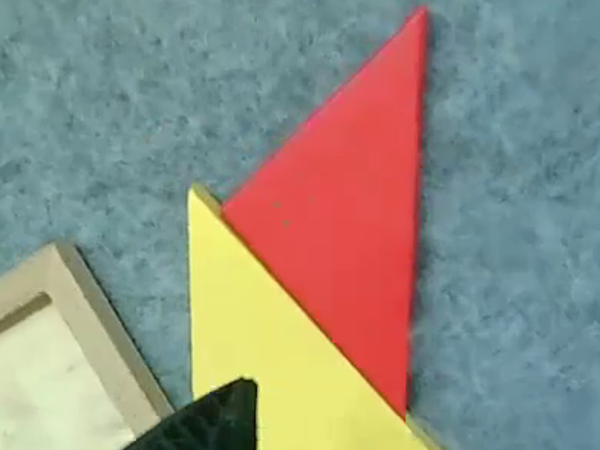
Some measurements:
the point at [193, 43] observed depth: 17.6 cm
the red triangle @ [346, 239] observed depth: 16.9 cm
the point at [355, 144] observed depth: 16.6 cm
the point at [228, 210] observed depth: 17.5 cm
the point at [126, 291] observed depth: 19.0 cm
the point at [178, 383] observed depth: 19.0 cm
